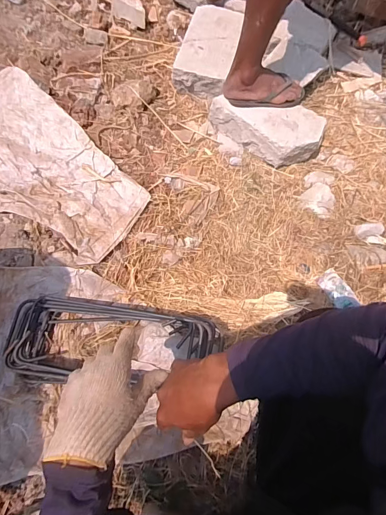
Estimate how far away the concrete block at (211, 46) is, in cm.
108.6
